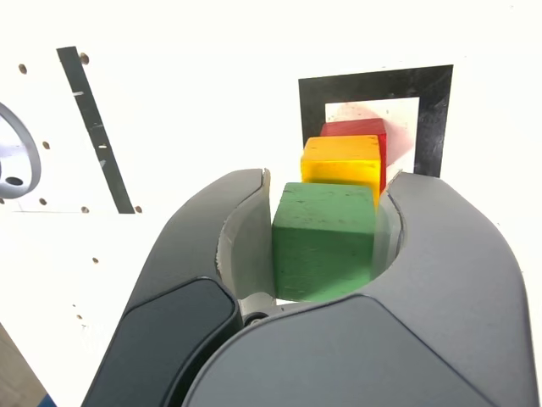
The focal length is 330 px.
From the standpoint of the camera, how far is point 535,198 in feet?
0.752

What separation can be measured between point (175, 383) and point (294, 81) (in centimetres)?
21.3

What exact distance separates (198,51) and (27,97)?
17.3cm

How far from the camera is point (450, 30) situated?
196mm

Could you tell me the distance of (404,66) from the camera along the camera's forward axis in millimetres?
211

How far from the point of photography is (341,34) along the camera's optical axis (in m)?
0.211

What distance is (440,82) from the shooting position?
8.27 inches

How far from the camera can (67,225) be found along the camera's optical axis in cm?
35.5

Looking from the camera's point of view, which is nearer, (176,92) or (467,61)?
(467,61)

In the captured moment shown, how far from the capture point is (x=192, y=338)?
0.205 ft

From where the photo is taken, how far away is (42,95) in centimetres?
28.5

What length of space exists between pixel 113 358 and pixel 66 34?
283 mm

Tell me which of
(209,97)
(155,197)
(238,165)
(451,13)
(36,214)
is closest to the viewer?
(451,13)

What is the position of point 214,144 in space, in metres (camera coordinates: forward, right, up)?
(0.268, -0.044, 0.048)

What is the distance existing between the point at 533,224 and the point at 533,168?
4.5 cm

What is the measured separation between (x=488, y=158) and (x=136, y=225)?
307 millimetres

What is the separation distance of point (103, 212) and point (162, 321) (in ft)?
1.000

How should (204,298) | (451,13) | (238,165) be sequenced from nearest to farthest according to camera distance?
(204,298) < (451,13) < (238,165)

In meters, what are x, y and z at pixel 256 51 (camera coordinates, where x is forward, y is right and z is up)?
(0.228, -0.009, 0.106)

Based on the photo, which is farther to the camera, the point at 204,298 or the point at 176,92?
the point at 176,92

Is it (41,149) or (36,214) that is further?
(36,214)

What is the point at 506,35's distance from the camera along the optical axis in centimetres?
19.1

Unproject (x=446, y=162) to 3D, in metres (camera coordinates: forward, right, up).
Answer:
(0.232, 0.126, 0.029)
